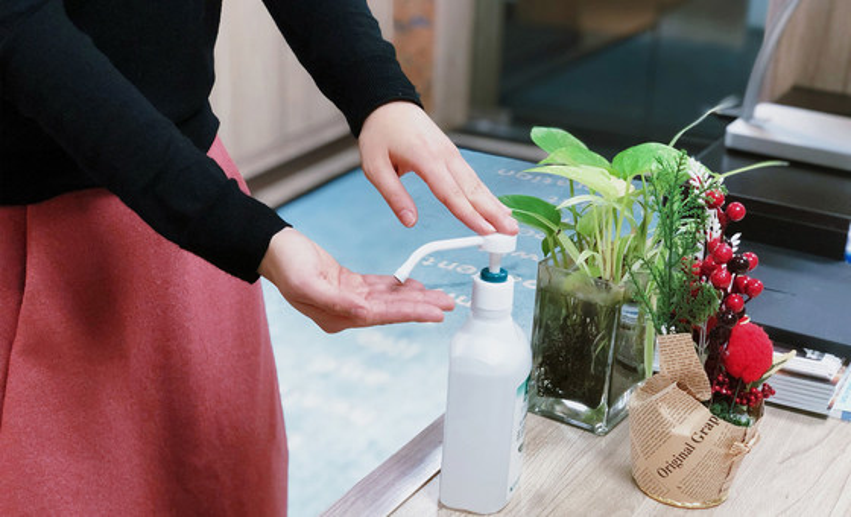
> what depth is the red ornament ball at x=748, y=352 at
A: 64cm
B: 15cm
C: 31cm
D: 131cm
D
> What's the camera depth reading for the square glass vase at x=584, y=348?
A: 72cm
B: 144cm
B
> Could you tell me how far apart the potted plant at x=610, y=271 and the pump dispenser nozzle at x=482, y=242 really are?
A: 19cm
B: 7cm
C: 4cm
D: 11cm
A
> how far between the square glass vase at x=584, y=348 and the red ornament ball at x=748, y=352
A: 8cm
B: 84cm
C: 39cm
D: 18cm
D
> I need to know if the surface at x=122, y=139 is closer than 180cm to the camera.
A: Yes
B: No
A
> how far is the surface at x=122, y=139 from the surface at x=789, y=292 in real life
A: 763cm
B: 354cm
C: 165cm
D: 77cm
D
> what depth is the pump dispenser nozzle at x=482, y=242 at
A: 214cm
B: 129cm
B
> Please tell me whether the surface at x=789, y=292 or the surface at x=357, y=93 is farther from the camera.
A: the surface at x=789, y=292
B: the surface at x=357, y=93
A
